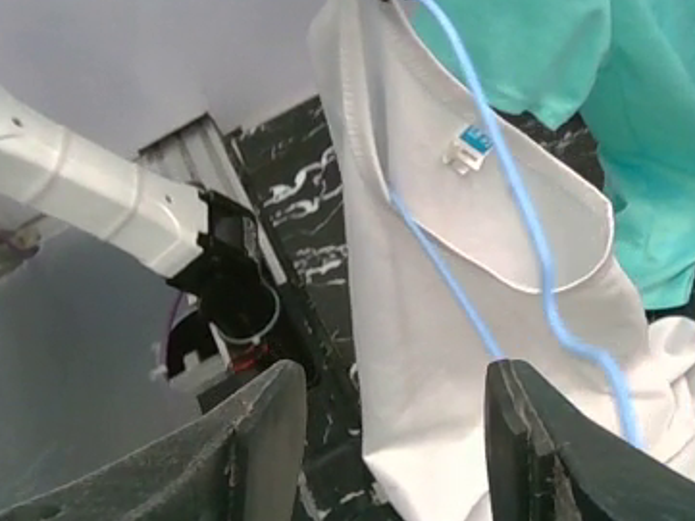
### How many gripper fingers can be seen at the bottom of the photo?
Two

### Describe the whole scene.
Two dark gripper fingers reach in from the bottom over a piece of pale fabric with a light blue cord lying across it. A teal cloth is at the upper right, and a white robot arm with a black end is on the left. Behind them is a black surface with white marble-like veins.

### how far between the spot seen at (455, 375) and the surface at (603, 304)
approx. 11.0 centimeters

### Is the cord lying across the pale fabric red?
No, it's light blue

